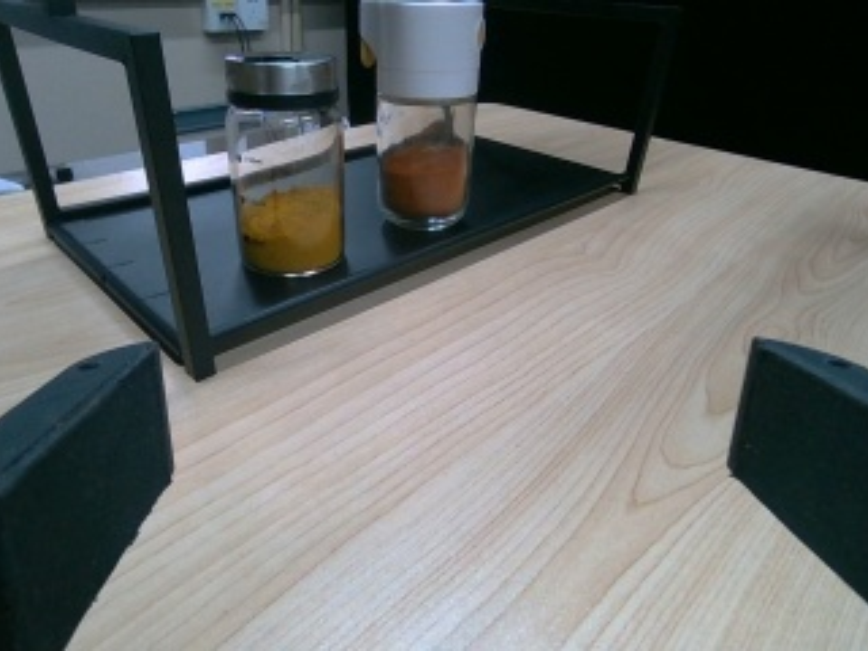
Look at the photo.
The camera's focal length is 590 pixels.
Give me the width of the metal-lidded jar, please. Approximately 6.1 centimeters.
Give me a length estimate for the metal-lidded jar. Approximately 11.6 centimeters.
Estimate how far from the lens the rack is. Approximately 36.2 centimeters.
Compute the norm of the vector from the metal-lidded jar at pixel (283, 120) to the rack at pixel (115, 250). Approximately 14.3 centimeters.
